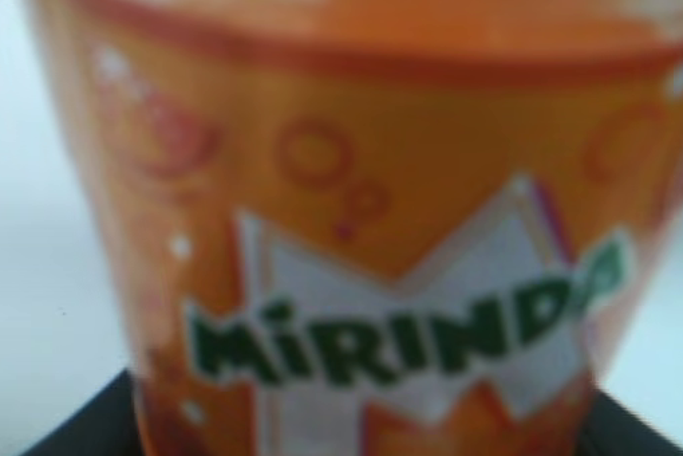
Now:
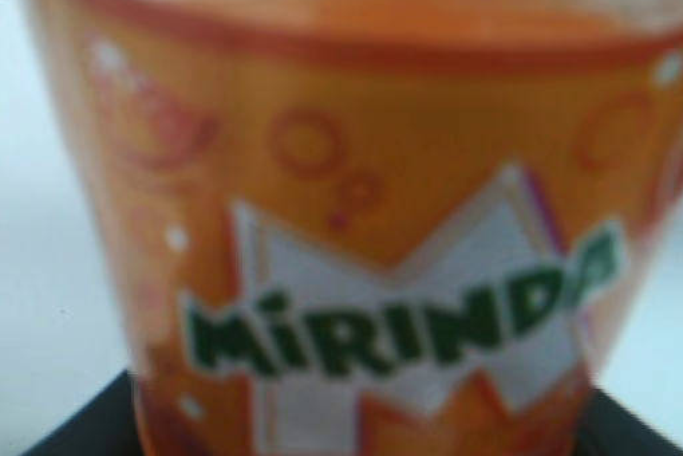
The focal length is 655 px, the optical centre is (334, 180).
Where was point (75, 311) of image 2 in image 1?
[74, 315]
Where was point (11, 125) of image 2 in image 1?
[12, 128]
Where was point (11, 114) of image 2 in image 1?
[12, 117]
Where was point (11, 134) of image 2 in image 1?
[12, 137]
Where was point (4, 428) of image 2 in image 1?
[2, 431]
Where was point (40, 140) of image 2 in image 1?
[41, 143]
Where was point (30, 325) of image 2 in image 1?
[29, 328]
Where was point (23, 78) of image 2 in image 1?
[24, 81]
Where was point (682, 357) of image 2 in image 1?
[679, 365]
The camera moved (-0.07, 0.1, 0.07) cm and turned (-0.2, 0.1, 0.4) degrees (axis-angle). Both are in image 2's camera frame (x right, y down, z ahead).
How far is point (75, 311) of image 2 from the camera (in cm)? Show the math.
Match in image 1: (74, 315)
Lens distortion: small
Corrected for the turn = (74, 315) rotated by (0.2, -0.1, -0.4) degrees = (74, 315)
Disparity in y = 315 - 311 = 4 px, too small to triangulate
Depth by eye ≈ 21.9 cm
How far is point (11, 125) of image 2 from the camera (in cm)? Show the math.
Match in image 1: (12, 128)
Lens distortion: small
Corrected for the turn = (12, 128) rotated by (0.2, -0.1, -0.4) degrees = (10, 128)
Disparity in y = 128 - 125 = 3 px, too small to triangulate
Depth by eye ≈ 27.3 cm
